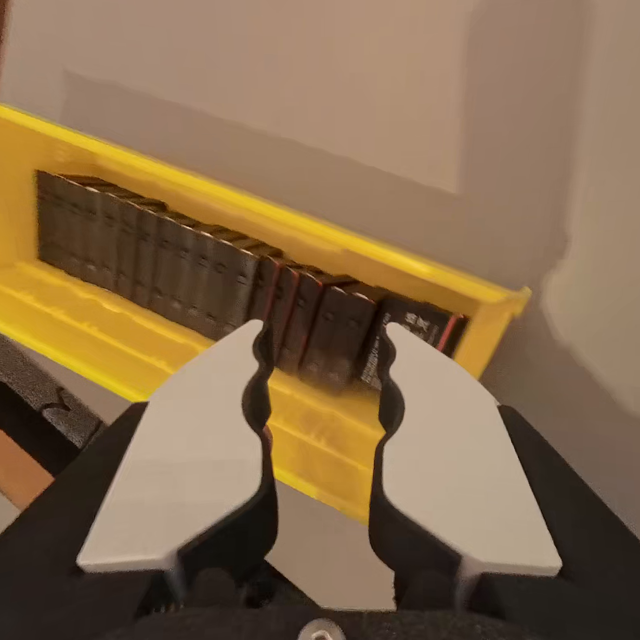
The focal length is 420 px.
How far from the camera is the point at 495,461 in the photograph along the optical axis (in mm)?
76

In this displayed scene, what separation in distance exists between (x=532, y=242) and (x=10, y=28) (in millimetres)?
355

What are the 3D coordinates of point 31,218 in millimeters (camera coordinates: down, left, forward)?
(-62, 180, 274)

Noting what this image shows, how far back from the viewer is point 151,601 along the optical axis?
56 millimetres

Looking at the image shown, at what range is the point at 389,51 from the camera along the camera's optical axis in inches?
8.53

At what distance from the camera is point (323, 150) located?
0.240 metres

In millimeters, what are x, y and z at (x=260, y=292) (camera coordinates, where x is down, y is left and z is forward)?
(-13, 32, 229)

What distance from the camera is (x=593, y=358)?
210 mm

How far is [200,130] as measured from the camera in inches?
10.42

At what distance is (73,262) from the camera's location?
0.888 ft

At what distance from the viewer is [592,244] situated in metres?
0.201

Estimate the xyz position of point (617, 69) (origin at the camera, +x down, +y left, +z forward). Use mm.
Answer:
(-104, -126, 185)

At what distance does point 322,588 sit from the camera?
0.317 m
